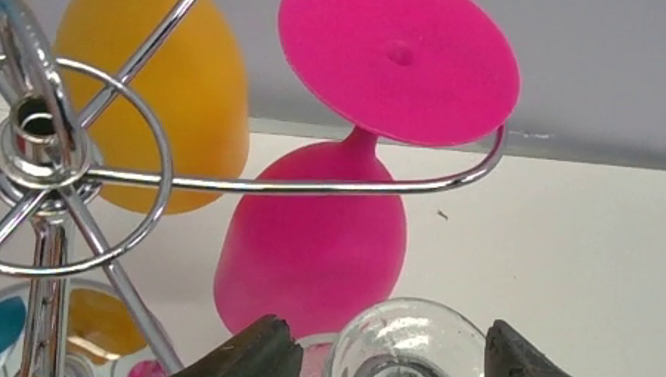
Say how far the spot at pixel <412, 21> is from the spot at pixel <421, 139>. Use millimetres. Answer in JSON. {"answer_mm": 48}
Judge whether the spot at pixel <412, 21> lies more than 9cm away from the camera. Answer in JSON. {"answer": true}
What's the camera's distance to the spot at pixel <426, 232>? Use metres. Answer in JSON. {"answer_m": 0.589}
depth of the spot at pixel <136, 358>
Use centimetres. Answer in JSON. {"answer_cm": 44.8}
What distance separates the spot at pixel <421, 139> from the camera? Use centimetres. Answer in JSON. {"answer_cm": 17.9}
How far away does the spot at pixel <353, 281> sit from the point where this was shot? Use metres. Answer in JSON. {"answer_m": 0.245}
